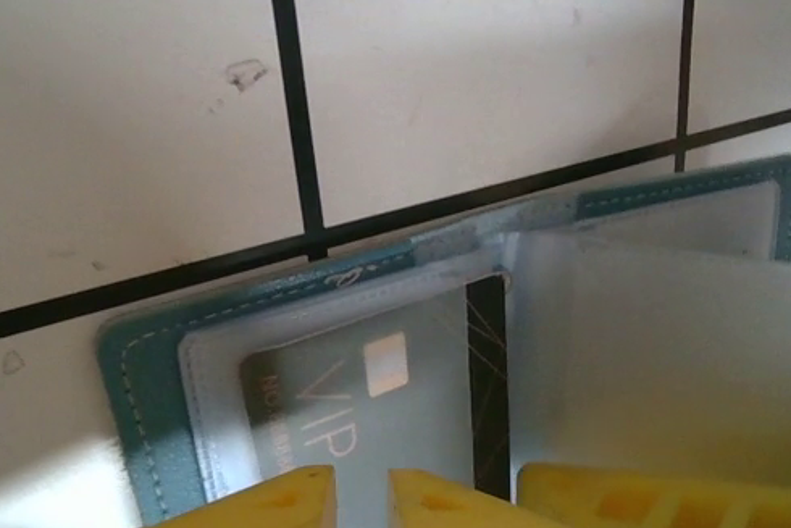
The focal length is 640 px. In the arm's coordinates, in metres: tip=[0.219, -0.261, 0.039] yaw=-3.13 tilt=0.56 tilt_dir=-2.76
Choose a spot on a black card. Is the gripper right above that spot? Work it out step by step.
Black card: pixel (339, 399)
Where the gripper would land: (286, 420)
Offset right in the image: about 0.011 m
Offset up in the image: about 0.001 m
Image right, in the arm's axes = (cos(yaw), sin(yaw)) = (cos(-3.13), sin(-3.13)) = (-1.000, -0.012)
Image up, in the arm's axes = (-sin(yaw), cos(yaw)) = (0.012, -1.000)
Move = offset right * image right + offset up * image up = 0.011 * (-1.000, -0.012) + 0.001 * (0.012, -1.000) = (-0.011, -0.001) m
Goal = tip + move = (0.219, -0.261) + (-0.011, -0.001) = (0.208, -0.262) m
Length of the move = sqrt((-0.011)^2 + (-0.001)^2) = 0.011 m
Lined up (within 0.02 m)? 0.011 < 0.02, so yes
